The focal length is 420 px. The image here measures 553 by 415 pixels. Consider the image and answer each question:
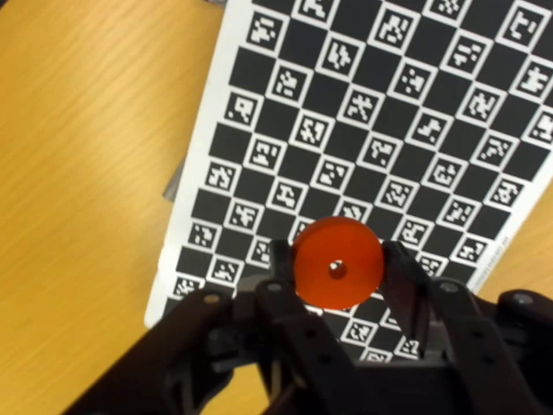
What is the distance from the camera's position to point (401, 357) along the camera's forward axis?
0.298 meters

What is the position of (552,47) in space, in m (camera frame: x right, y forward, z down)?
(0.137, 0.216, -0.080)

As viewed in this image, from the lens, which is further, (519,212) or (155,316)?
(155,316)

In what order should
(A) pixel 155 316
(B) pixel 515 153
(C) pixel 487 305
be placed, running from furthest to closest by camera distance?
1. (A) pixel 155 316
2. (B) pixel 515 153
3. (C) pixel 487 305

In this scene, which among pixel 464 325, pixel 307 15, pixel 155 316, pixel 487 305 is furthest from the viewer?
pixel 155 316

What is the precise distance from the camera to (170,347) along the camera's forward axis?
97 mm

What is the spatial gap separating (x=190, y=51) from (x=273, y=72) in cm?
5.1

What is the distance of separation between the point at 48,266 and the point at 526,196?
1.015 ft

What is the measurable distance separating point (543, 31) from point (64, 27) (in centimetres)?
24.7

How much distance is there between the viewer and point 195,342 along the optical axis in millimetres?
100

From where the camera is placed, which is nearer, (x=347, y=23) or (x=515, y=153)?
(x=347, y=23)

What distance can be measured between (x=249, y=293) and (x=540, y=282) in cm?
23.5

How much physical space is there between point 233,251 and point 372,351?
4.90 inches

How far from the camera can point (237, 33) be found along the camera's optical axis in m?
0.208

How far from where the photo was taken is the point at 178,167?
0.255 meters

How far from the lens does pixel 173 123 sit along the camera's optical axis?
0.810 ft

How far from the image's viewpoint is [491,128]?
0.232 m

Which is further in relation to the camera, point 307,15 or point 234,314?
point 307,15

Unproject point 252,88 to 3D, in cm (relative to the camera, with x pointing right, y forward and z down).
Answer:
(-1.3, 21.9, -6.2)

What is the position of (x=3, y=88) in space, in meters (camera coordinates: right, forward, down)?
(-0.160, 0.242, -0.070)

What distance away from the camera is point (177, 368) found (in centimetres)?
9.2

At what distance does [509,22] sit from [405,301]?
155 millimetres

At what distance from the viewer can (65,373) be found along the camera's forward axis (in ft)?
1.069
